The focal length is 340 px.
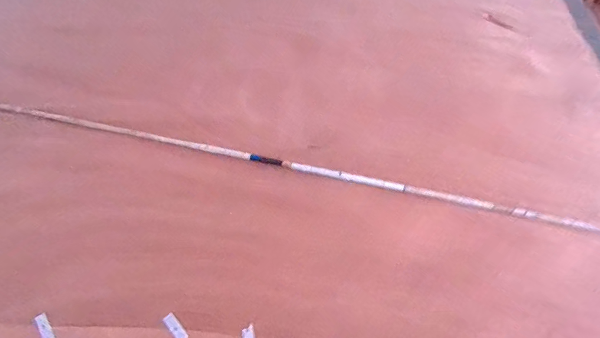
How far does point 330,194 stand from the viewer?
22.88 inches

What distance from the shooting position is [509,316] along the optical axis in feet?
1.59

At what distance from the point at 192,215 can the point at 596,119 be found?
2.635ft

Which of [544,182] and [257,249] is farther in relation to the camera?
[544,182]

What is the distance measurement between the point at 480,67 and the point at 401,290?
1.795ft

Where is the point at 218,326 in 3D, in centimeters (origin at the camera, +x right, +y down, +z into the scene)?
(-11.2, 21.6, 46.6)

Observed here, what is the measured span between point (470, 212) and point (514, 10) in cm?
71.4

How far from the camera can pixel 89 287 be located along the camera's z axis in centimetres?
48.2

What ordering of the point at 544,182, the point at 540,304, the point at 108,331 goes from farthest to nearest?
1. the point at 544,182
2. the point at 540,304
3. the point at 108,331

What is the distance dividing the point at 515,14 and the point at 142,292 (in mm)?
1109

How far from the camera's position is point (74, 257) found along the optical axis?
51.2cm

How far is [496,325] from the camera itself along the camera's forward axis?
481 millimetres

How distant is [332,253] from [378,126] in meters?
0.28

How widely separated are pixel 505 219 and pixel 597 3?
7.188ft

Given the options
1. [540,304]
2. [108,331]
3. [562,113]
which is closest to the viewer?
[108,331]

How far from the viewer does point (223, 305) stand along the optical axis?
0.48 m

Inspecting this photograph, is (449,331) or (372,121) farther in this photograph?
(372,121)

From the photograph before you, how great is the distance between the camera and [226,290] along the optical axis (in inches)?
19.41

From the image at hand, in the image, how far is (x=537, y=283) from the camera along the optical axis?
509 millimetres

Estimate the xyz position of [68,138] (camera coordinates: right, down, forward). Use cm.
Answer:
(-44.8, -6.0, 63.3)

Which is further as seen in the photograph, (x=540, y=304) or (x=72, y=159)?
(x=72, y=159)

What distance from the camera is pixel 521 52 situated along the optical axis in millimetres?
822

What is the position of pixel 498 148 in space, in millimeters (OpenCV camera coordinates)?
(368, -39, 656)
